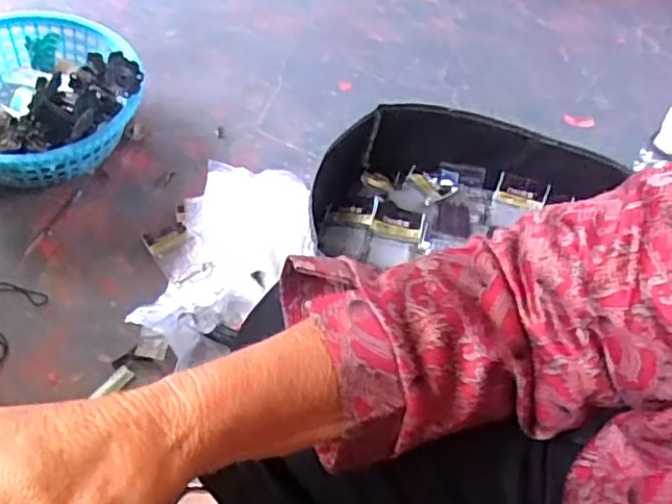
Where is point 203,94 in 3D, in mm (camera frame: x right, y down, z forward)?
(-228, -272, 1123)

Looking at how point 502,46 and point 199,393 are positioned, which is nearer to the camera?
point 199,393

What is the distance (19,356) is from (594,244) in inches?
28.47

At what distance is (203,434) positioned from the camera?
0.22 meters

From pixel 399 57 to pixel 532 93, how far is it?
10.27 inches

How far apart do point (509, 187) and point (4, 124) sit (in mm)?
698

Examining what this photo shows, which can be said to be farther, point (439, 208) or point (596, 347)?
point (439, 208)

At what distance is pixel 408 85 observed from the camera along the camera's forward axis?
48.44 inches

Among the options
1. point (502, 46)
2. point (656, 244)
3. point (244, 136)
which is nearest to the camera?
point (656, 244)

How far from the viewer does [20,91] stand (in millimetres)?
1027

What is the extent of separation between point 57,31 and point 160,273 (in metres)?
0.46

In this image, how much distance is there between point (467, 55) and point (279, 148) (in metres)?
0.49

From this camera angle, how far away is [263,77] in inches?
45.91

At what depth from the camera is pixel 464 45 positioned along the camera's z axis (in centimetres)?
135.1

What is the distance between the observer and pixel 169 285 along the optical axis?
2.824 ft

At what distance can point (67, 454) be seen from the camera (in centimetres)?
19.4

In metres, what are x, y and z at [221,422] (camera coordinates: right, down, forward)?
(-0.040, 0.060, 0.228)

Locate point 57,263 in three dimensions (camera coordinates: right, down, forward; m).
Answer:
(-0.380, 0.016, 0.878)

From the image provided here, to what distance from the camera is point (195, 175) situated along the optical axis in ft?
3.29

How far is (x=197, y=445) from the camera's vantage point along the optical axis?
0.22 meters

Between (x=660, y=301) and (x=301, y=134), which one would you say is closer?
(x=660, y=301)

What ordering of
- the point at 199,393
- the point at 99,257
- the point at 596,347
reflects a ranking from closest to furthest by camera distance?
the point at 199,393 → the point at 596,347 → the point at 99,257

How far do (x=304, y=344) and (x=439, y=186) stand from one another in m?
0.71
